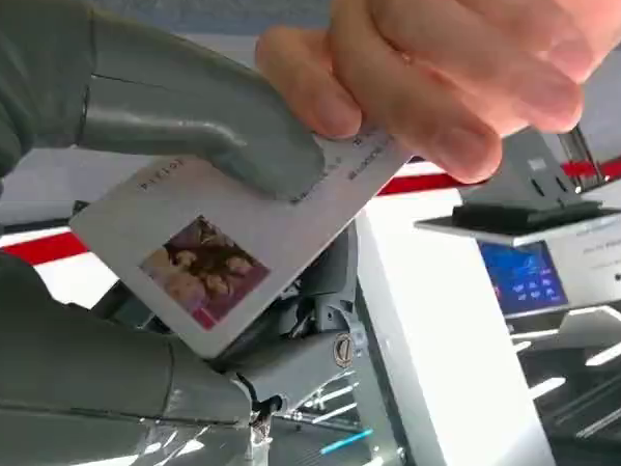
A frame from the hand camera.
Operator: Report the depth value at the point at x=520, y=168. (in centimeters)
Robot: I'd estimate 108.3 cm.
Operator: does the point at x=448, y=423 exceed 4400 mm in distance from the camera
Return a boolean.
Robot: False
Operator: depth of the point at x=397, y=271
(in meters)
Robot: Somewhere near 3.016 m.
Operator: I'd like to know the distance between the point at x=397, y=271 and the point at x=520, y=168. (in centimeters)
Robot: Looks like 197.8 cm.
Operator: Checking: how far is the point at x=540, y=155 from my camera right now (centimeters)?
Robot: Roughly 113.2 cm.
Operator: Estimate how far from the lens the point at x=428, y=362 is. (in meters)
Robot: About 2.851 m from the camera.
